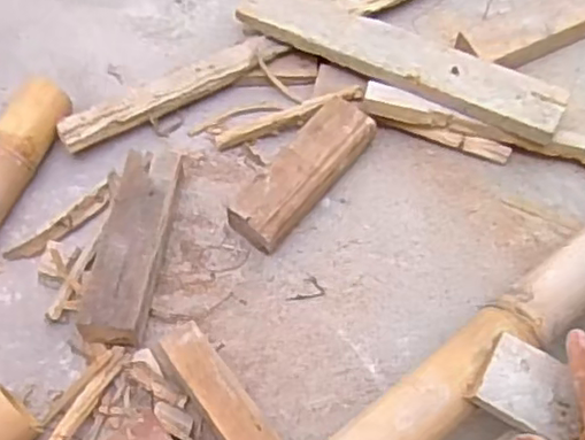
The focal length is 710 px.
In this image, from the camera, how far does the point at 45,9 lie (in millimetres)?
951

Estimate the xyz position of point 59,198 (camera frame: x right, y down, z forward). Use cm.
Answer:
(-26.9, -2.4, 82.1)

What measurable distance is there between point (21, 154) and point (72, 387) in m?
0.268

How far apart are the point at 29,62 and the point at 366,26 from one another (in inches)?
16.49

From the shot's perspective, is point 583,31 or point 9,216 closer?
point 9,216

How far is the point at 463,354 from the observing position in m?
0.596

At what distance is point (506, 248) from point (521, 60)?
255 millimetres

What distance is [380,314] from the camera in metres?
0.736

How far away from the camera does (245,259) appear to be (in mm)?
774

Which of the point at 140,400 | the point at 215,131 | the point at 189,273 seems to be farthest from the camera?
the point at 215,131

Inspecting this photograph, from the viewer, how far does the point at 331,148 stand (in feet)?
2.571

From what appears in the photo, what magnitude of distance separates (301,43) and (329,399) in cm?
42.0

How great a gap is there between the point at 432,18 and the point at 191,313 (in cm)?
48.8

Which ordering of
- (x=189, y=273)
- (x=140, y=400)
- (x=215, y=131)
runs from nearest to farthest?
(x=140, y=400), (x=189, y=273), (x=215, y=131)

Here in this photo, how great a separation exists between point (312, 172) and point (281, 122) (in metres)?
0.099

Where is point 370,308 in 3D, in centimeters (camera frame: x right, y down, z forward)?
(8.2, 9.3, 73.9)

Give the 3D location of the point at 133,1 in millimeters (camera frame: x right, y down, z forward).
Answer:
(-210, -285, 968)

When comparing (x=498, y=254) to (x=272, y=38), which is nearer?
(x=498, y=254)

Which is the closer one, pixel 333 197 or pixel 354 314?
pixel 354 314

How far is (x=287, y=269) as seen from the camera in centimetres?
76.9

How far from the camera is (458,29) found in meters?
0.915

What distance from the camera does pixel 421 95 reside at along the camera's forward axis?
32.05 inches

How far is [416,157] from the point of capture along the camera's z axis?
83.8cm
